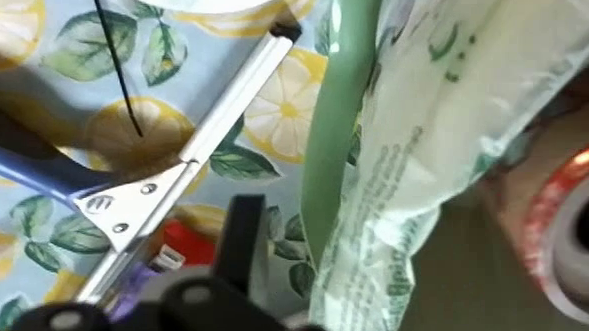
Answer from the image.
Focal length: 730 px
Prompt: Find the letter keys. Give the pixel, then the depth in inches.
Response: Not found

